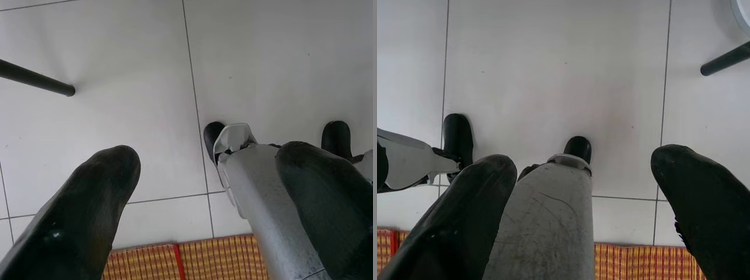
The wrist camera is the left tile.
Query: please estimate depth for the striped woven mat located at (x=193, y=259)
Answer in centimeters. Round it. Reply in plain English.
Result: The distance from the camera to the striped woven mat located at (x=193, y=259) is 68 centimeters.
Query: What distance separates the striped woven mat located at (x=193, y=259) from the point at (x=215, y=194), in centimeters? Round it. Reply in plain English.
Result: Straight-line distance, the striped woven mat located at (x=193, y=259) to the point at (x=215, y=194): 20 centimeters.
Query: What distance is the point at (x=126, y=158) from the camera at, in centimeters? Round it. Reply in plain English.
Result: The point at (x=126, y=158) has a depth from the camera of 9 centimeters.
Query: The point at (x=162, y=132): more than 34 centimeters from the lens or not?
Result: yes
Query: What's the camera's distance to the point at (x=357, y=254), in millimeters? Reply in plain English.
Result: The distance between the lens and the point at (x=357, y=254) is 61 millimeters.
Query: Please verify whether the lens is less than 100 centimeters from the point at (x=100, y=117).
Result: yes
